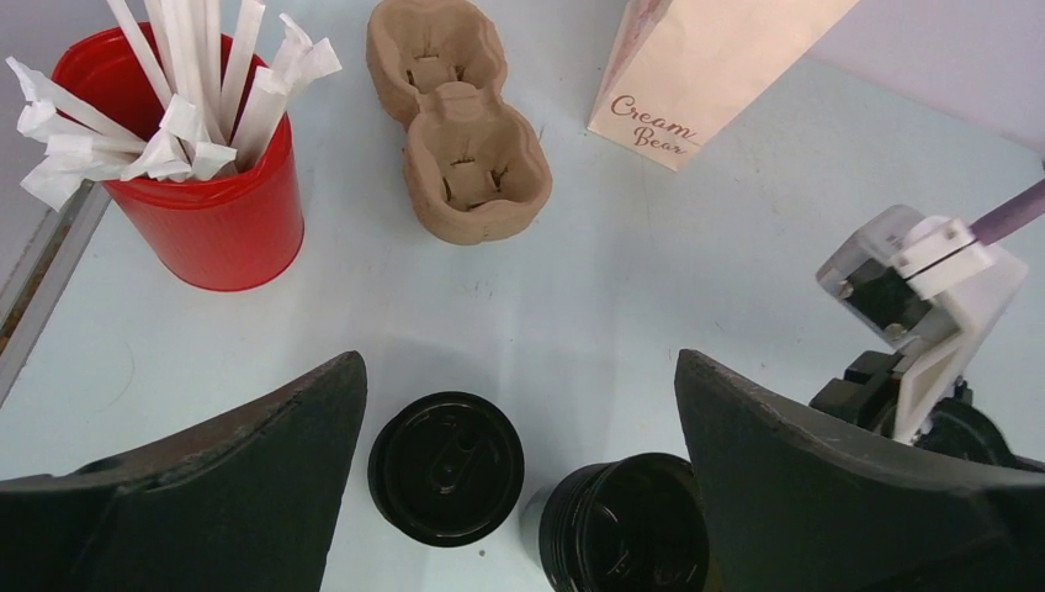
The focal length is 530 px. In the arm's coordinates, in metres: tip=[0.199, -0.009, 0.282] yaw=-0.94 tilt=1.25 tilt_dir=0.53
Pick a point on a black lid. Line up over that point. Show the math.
Black lid: pixel (447, 463)
Where the gripper would land: (430, 435)
Offset right in the image: about 0.013 m
Offset up in the image: about -0.017 m
Image right, in the arm's axes = (cos(yaw), sin(yaw)) = (cos(-0.94), sin(-0.94)) = (0.590, -0.808)
Image up, in the arm's axes = (-sin(yaw), cos(yaw)) = (0.808, 0.590)
Move = offset right * image right + offset up * image up = 0.013 * (0.590, -0.808) + (-0.017) * (0.808, 0.590) = (-0.006, -0.021) m
New position = tip + move = (0.199, -0.009) + (-0.006, -0.021) = (0.193, -0.030) m
Distance to move = sqrt((-0.006)^2 + (-0.021)^2) = 0.022 m
Already lined up (within 0.02 m)? 0.022 >= 0.02, so no
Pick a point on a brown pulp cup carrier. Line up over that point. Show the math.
Brown pulp cup carrier: pixel (477, 173)
Where the gripper would land: (430, 435)
Offset right in the image: about 0.032 m
Offset up in the image: about 0.224 m
Image right, in the arm's axes = (cos(yaw), sin(yaw)) = (cos(-0.94), sin(-0.94)) = (0.590, -0.808)
Image up, in the arm's axes = (-sin(yaw), cos(yaw)) = (0.808, 0.590)
Move = offset right * image right + offset up * image up = 0.032 * (0.590, -0.808) + 0.224 * (0.808, 0.590) = (0.200, 0.106) m
New position = tip + move = (0.199, -0.009) + (0.200, 0.106) = (0.399, 0.097) m
Distance to move = sqrt(0.200^2 + 0.106^2) = 0.226 m
Already lined up (within 0.02 m)? 0.226 >= 0.02, so no
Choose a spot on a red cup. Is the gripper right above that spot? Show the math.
Red cup: pixel (219, 227)
Where the gripper would land: (430, 435)
Offset right in the image: about -0.132 m
Offset up in the image: about 0.110 m
Image right, in the arm's axes = (cos(yaw), sin(yaw)) = (cos(-0.94), sin(-0.94)) = (0.590, -0.808)
Image up, in the arm's axes = (-sin(yaw), cos(yaw)) = (0.808, 0.590)
Move = offset right * image right + offset up * image up = -0.132 * (0.590, -0.808) + 0.110 * (0.808, 0.590) = (0.011, 0.172) m
New position = tip + move = (0.199, -0.009) + (0.011, 0.172) = (0.210, 0.163) m
Distance to move = sqrt(0.011^2 + 0.172^2) = 0.172 m
Lined up (within 0.02 m)? 0.172 >= 0.02, so no
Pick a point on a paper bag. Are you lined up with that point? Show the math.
Paper bag: pixel (701, 49)
Where the gripper would land: (430, 435)
Offset right in the image: about 0.199 m
Offset up in the image: about 0.310 m
Image right, in the arm's axes = (cos(yaw), sin(yaw)) = (cos(-0.94), sin(-0.94)) = (0.590, -0.808)
Image up, in the arm's axes = (-sin(yaw), cos(yaw)) = (0.808, 0.590)
Move = offset right * image right + offset up * image up = 0.199 * (0.590, -0.808) + 0.310 * (0.808, 0.590) = (0.368, 0.022) m
New position = tip + move = (0.199, -0.009) + (0.368, 0.022) = (0.567, 0.013) m
Distance to move = sqrt(0.368^2 + 0.022^2) = 0.369 m
Lined up (within 0.02 m)? 0.369 >= 0.02, so no
